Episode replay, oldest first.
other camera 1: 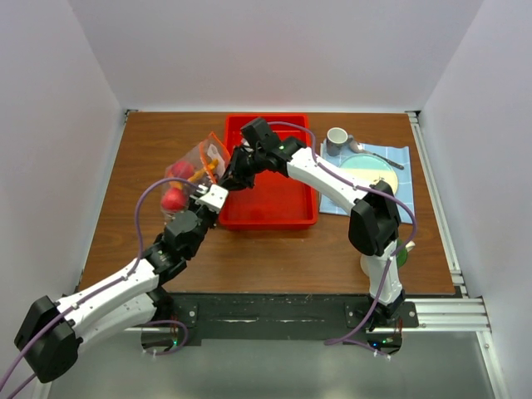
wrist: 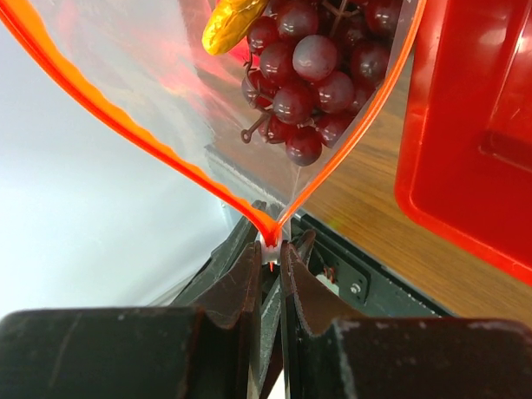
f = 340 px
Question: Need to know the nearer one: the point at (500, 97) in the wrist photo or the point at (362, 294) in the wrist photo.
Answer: The point at (500, 97) in the wrist photo.

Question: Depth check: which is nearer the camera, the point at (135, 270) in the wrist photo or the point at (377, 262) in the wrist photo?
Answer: The point at (377, 262) in the wrist photo.

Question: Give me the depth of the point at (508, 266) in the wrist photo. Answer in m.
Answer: 0.180 meters.

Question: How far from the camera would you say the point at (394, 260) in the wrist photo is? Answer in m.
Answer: 0.384 meters.

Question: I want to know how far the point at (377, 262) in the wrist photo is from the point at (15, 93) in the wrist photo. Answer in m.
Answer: 0.498 meters.

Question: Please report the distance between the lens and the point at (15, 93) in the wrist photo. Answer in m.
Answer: 0.433 meters.

